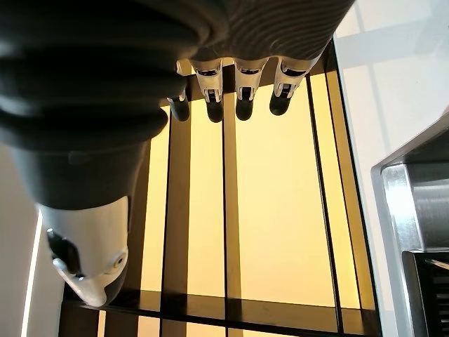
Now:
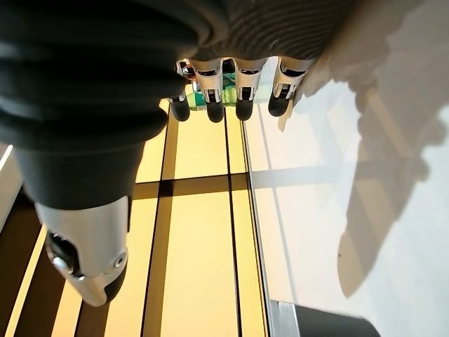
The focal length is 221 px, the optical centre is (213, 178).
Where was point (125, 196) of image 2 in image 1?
on the gripper
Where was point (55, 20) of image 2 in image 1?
on the gripper
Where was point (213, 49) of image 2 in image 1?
on the gripper
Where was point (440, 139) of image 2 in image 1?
out of view
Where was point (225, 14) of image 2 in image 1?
on the gripper
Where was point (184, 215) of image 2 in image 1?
hidden
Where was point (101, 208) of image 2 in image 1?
on the gripper
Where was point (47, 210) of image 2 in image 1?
on the gripper
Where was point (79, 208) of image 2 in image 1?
on the gripper
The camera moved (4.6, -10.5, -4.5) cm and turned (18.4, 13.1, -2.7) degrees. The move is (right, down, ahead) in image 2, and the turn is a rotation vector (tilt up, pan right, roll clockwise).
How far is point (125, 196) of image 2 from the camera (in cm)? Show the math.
Match in image 1: it moves with the camera, so can't triangulate
Estimated depth: about 7.2 cm
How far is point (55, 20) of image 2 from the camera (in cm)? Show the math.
Match in image 1: it moves with the camera, so can't triangulate
Estimated depth: about 4.0 cm
